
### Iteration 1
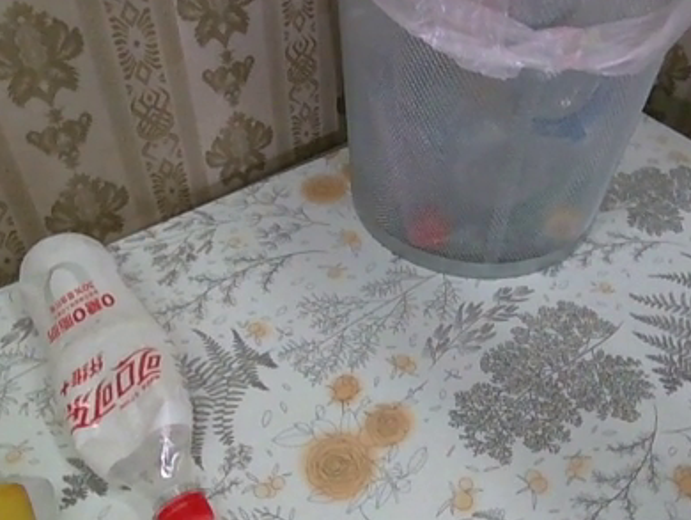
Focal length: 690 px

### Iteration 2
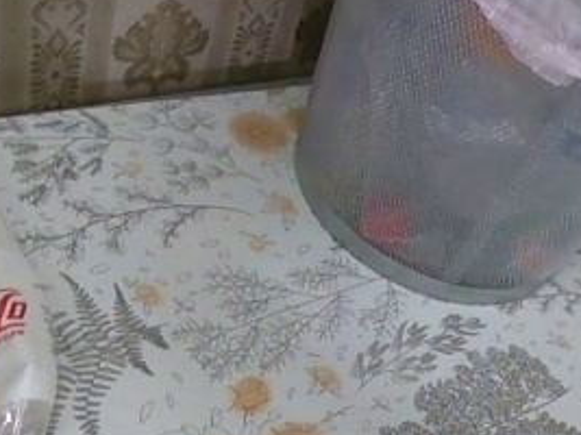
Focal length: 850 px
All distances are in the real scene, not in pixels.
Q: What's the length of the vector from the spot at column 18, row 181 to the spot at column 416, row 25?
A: 24.4cm.
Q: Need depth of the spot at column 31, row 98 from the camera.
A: 57.8cm.
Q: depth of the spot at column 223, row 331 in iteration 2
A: 47.9cm.
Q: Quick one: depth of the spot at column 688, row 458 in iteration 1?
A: 42.3cm.
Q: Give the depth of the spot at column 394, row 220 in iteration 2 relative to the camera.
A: 51.1cm.
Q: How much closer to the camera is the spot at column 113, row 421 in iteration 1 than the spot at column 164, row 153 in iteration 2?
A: 15.9cm.
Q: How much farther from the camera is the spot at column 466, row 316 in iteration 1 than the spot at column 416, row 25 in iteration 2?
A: 7.6cm.
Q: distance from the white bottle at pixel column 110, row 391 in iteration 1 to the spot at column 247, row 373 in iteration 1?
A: 9.4cm.
